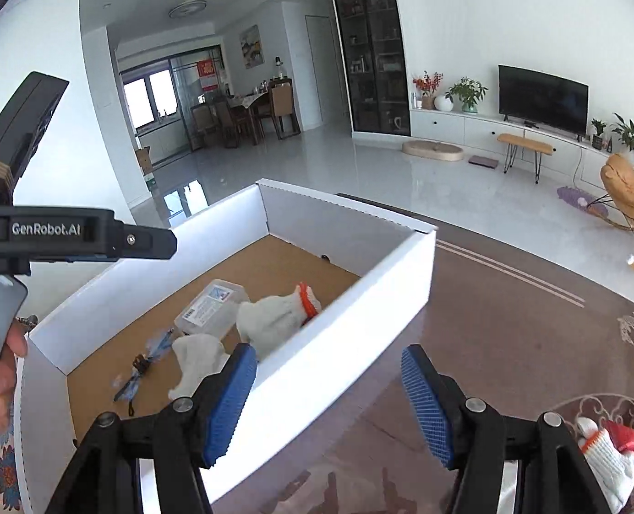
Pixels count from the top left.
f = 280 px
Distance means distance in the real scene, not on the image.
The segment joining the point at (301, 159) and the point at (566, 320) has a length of 2.8 m.
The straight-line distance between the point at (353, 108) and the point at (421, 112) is 0.9 m.
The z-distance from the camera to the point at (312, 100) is 3.9 m.
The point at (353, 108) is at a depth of 3.0 m.
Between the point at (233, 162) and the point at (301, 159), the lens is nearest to the point at (301, 159).
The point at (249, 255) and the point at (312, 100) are 4.3 m apart.
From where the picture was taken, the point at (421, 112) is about 2.4 m away.
